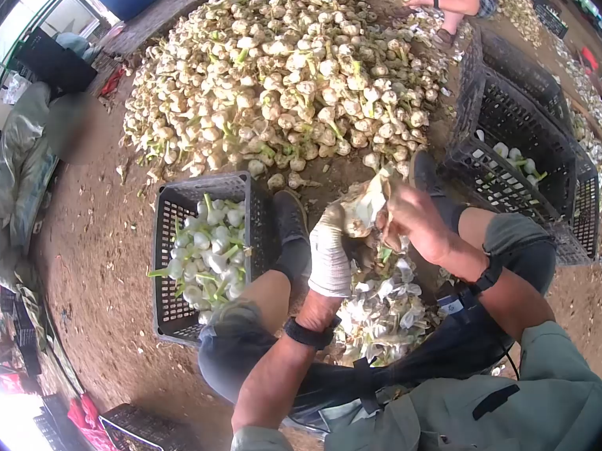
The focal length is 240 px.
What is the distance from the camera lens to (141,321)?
2.595 feet

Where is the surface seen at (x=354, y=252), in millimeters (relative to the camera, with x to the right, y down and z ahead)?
(77, 39, 343)

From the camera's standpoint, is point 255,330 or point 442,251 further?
point 255,330

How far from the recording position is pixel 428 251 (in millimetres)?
256

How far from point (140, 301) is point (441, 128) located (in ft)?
4.500

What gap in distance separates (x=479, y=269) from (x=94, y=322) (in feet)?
4.895

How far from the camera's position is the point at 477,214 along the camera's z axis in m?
0.437

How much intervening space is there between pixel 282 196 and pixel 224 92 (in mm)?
438

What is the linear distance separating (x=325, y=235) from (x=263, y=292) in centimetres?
24.7

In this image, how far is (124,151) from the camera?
3.292 feet

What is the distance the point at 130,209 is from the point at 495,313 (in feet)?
4.126

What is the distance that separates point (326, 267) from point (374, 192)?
105mm

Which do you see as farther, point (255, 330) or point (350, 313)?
point (350, 313)

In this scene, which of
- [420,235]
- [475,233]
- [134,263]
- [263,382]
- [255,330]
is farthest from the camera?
[134,263]

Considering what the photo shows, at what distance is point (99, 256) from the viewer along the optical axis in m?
0.894

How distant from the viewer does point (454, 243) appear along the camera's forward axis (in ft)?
0.844

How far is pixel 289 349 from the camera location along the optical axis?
11.19 inches

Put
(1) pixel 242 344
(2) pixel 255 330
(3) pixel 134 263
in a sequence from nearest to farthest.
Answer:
(1) pixel 242 344 → (2) pixel 255 330 → (3) pixel 134 263

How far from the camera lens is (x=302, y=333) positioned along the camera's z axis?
29.1 cm

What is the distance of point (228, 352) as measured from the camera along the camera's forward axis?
311mm

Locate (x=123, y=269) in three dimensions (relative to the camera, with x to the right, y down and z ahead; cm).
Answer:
(-78.4, 20.2, 84.4)

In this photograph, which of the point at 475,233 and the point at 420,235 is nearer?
the point at 420,235

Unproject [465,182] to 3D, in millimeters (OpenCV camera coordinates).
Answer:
(570, -142, 684)
